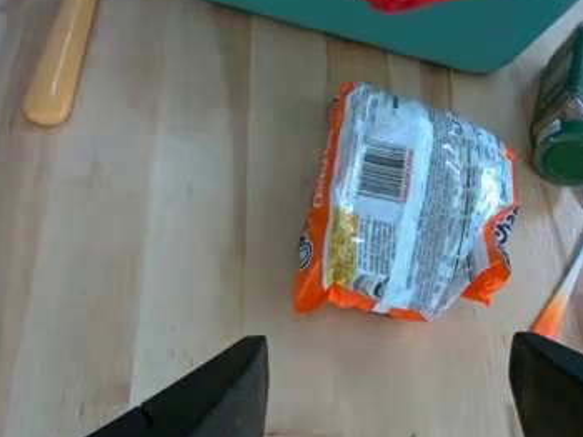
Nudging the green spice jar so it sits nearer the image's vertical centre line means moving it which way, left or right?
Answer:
left
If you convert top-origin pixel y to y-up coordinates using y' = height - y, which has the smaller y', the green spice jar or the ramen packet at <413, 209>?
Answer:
the ramen packet
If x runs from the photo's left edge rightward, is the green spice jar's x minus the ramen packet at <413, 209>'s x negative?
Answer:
no
